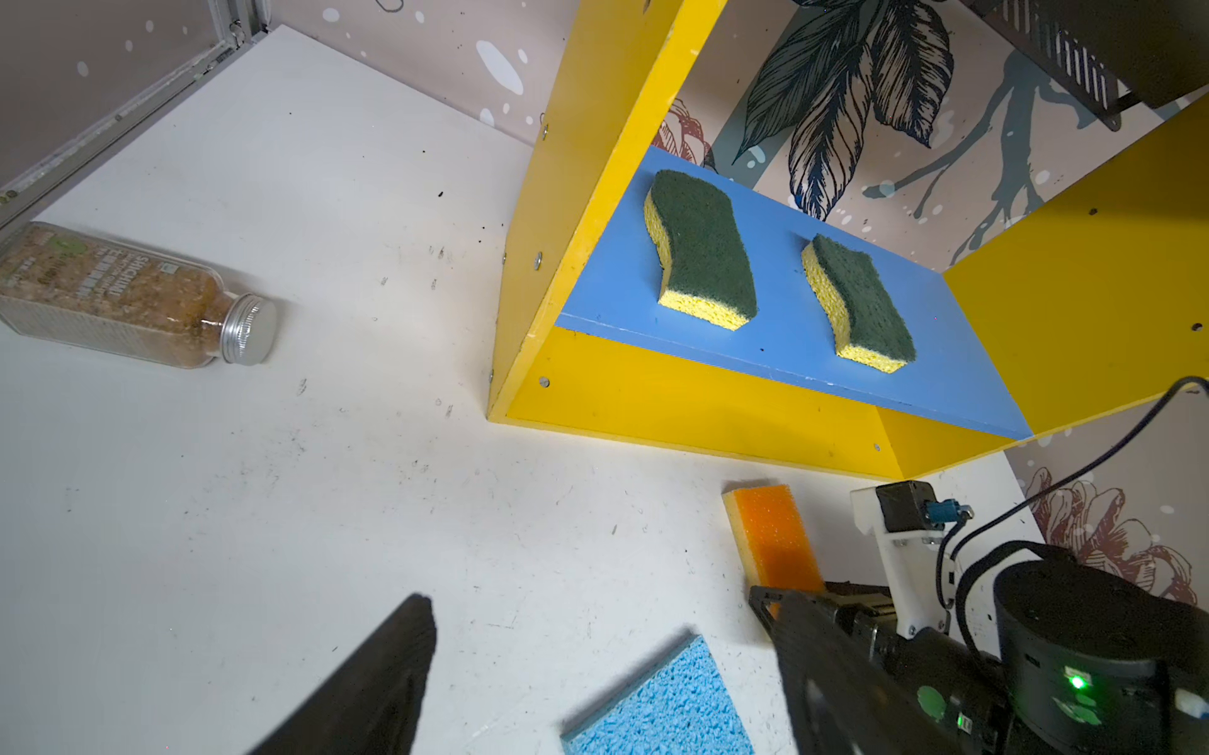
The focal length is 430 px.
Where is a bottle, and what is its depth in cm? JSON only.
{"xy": [128, 297], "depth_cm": 23.6}
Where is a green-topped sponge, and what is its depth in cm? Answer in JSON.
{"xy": [707, 289], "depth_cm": 27.0}
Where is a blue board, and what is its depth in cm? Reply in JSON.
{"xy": [951, 389], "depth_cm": 39.2}
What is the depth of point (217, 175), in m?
0.347
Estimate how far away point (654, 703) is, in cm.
28.3
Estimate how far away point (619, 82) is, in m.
0.171
